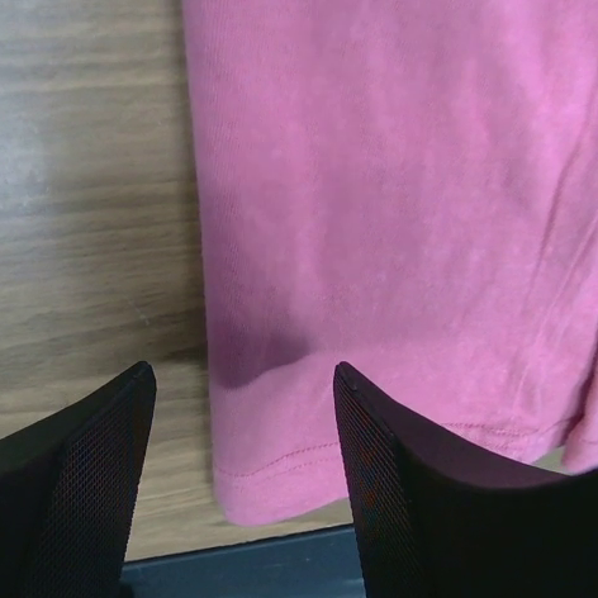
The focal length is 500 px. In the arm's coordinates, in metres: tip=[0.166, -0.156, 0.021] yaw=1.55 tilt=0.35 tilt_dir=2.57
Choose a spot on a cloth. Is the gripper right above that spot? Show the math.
Cloth: at (428, 176)
Where the gripper would land: (235, 352)
Error right in the image ≈ 0.055 m
Error up in the image ≈ 0.054 m
Image right, in the arm's axes = (cos(yaw), sin(yaw)) = (cos(1.55), sin(1.55)) = (0.021, 1.000)
Image up, in the arm's axes = (-sin(yaw), cos(yaw)) = (-1.000, 0.021)
Move = error right · image right + error up · image up = 0.055 · (0.021, 1.000) + 0.054 · (-1.000, 0.021) = (-0.053, 0.056) m
New position = tip + move = (0.166, -0.156) + (-0.053, 0.056) = (0.113, -0.100) m
Distance to move = √((-0.053)² + 0.056²) = 0.077 m
Lined up (within 0.02 m)? 0.077 ≥ 0.02, so no
